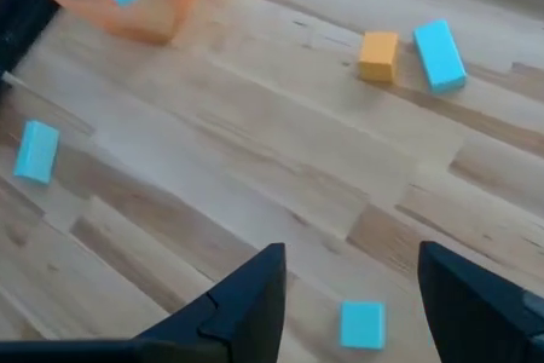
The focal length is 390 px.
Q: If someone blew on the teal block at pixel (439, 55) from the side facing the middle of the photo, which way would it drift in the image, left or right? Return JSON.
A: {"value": "right"}
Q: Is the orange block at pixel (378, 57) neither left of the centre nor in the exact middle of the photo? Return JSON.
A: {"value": "yes"}
